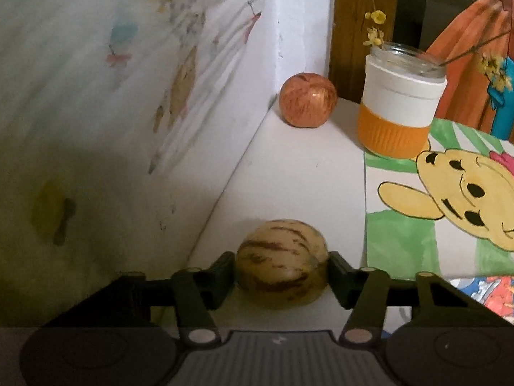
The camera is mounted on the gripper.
the round tan speckled fruit @ (282, 260) width, estimated ... 45 mm.
the red apple @ (308, 97) physical width ... 63 mm.
the red apple @ (308, 97) observed depth ... 259 mm.
